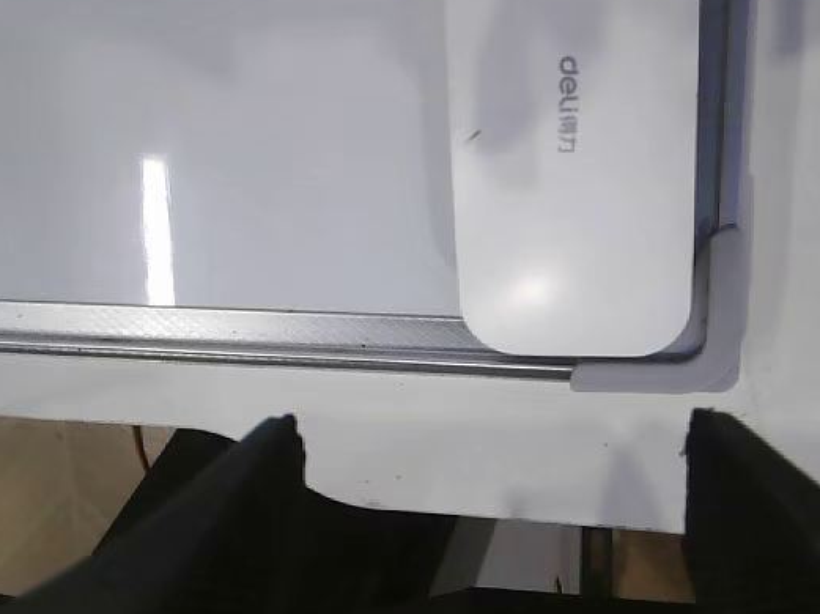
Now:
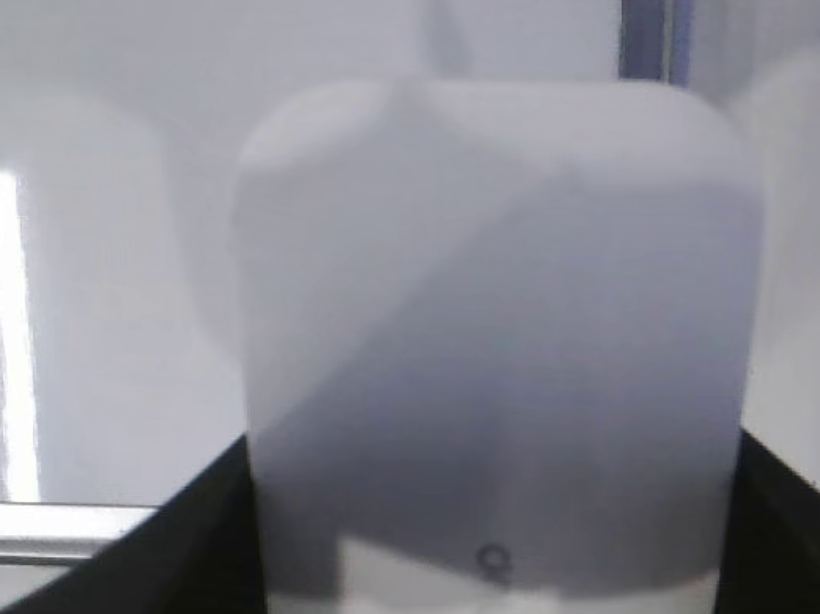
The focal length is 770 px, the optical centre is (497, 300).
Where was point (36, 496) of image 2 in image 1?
[172, 302]
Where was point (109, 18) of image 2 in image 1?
out of view
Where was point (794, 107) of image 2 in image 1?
out of view
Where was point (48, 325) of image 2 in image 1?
[179, 138]
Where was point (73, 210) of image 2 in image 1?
[198, 30]
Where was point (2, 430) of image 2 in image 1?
[142, 236]
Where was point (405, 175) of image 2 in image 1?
out of view
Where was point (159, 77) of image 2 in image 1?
out of view
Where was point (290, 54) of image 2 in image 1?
out of view
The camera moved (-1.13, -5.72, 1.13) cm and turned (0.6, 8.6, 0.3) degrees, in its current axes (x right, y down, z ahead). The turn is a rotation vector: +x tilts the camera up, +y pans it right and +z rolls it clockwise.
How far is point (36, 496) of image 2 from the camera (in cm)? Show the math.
Same point in image 1: (172, 302)
Lens distortion: small
Corrected for the turn = (172, 302) rotated by (-0.6, -8.6, -0.3) degrees = (25, 313)
Disparity in y = 313 - 496 = -183 px
Pixels from centre = 313 - 300 = 13 px
Depth = (focal length * move down - pixels from centre * move ahead) / disparity = (770 * (-5.72) - 13 * 1.13) / (-183) = (-4404.4 - 14.69) / (-183) = -4419.09 / (-183) = 24.1 cm
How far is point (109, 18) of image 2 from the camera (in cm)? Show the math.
Same point in image 1: out of view, so can't triangulate
Estimated depth: about 20.9 cm
